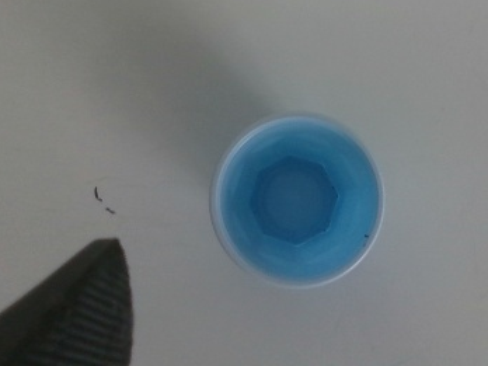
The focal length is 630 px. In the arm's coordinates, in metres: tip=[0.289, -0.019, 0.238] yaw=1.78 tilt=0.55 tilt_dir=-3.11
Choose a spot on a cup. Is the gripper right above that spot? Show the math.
Cup: at (296, 199)
Spot straight below the gripper: (278, 247)
Error right in the picture ≈ 0.011 m
Error up in the picture ≈ 0.024 m
Picture right, in the arm's axes = (cos(yaw), sin(yaw)) = (cos(1.78), sin(1.78)) = (-0.208, 0.978)
Picture up, in the arm's axes = (-sin(yaw), cos(yaw)) = (-0.978, -0.208)
Move = error right × picture right + error up × picture up = 0.011 × (-0.208, 0.978) + 0.024 × (-0.978, -0.208) = (-0.026, 0.006) m
Target = tip + move = (0.289, -0.019) + (-0.026, 0.006) = (0.263, -0.013) m
Length of the move = √((-0.026)² + 0.006²) = 0.027 m
Lined up (within 0.02 m)? 0.027 ≥ 0.02, so no
